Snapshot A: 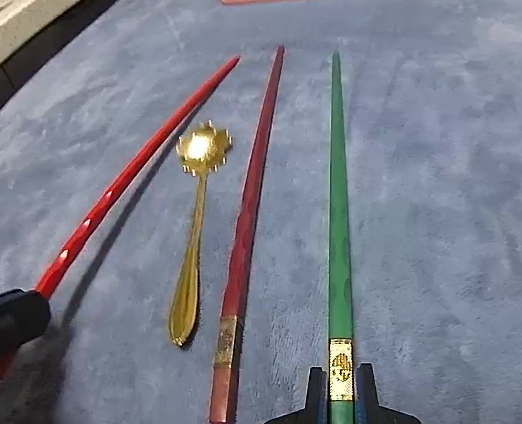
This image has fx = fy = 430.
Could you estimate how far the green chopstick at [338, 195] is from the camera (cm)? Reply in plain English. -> About 18.7 cm from the camera.
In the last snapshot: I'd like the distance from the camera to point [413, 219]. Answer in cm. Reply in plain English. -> Roughly 17.1 cm.
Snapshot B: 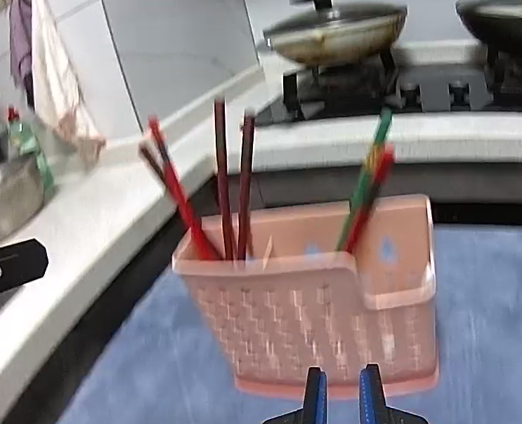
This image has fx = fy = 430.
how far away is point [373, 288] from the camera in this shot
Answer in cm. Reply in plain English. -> It's roughly 34.6 cm from the lens.
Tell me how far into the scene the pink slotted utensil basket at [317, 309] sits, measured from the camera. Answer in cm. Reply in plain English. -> Close to 29.6 cm.
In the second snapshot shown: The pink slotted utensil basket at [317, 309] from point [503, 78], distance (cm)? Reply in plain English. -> I get 73.8 cm.
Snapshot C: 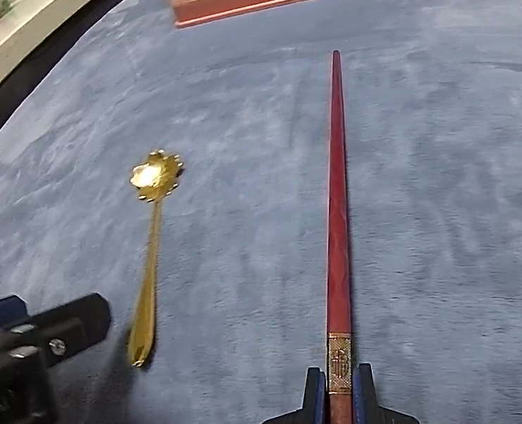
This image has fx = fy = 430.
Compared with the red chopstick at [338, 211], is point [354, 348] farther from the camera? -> no
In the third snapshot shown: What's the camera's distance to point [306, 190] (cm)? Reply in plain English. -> Maybe 19.7 cm.
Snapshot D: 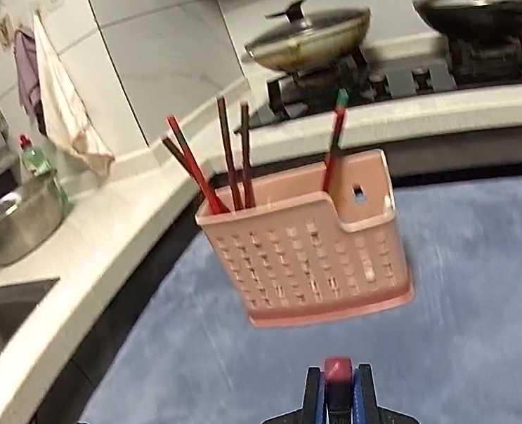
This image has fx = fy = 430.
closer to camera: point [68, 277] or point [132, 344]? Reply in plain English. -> Going with point [132, 344].
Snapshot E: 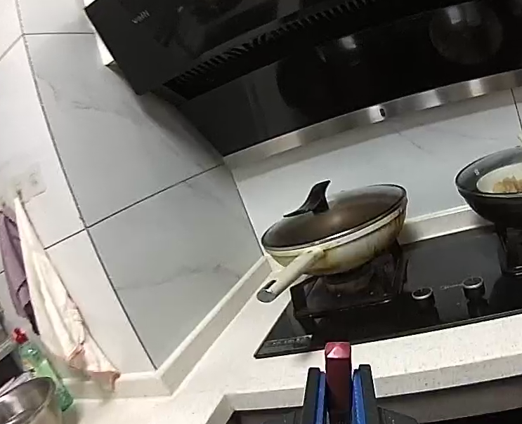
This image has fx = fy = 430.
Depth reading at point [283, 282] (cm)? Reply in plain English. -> Around 64.6 cm.
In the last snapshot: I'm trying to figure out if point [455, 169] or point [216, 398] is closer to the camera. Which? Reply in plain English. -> Looks like point [216, 398].
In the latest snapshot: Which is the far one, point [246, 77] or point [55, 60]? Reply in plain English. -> point [246, 77]
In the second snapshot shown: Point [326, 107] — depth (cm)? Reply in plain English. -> It's 86.9 cm away.
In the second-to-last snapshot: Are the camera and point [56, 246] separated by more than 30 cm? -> yes
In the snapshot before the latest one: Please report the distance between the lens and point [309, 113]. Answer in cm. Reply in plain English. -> Its depth is about 93.3 cm.
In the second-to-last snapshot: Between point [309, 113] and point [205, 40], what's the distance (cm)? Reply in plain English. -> Straight line: 52.0 cm.
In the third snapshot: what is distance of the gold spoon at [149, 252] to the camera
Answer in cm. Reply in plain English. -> I'd say 20.5 cm.
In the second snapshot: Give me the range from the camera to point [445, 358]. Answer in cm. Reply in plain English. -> About 34.1 cm from the camera.
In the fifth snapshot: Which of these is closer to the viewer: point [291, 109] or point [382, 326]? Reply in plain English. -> Point [382, 326] is in front.
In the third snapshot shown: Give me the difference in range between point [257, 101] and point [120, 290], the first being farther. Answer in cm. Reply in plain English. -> Close to 6.1 cm.
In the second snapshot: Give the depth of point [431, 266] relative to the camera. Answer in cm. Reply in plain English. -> I'd estimate 28.8 cm.
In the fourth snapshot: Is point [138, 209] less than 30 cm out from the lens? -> no
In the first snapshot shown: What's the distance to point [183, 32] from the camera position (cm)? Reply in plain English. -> It's roughly 35.7 cm from the lens.
